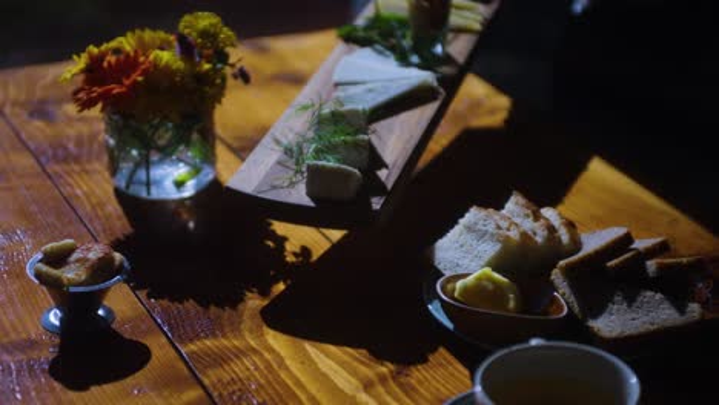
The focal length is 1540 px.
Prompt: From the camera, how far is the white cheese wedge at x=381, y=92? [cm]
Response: That's 132.5 cm.

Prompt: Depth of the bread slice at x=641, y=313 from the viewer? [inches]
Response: About 42.8 in from the camera.

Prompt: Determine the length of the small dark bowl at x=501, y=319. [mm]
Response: Estimated 83 mm.

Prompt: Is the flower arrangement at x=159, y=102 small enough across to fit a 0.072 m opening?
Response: No.

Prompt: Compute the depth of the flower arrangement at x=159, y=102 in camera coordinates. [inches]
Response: 46.3 in or so.

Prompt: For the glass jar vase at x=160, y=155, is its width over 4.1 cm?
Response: Yes.

